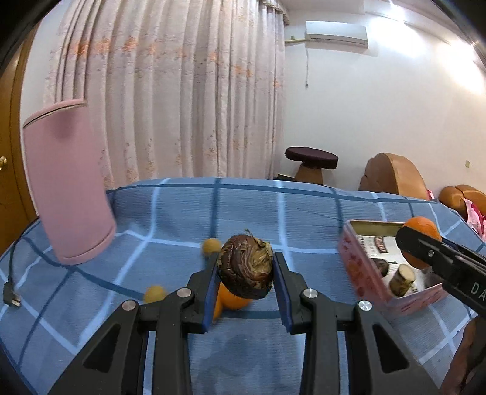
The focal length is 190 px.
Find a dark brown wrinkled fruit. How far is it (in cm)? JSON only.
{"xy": [245, 272], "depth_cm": 9.1}
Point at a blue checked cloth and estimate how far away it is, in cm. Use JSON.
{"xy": [247, 353], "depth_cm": 12.6}
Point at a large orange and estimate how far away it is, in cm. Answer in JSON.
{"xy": [231, 302], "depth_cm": 16.0}
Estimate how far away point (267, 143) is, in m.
2.091
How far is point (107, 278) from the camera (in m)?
0.177
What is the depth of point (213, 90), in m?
1.070
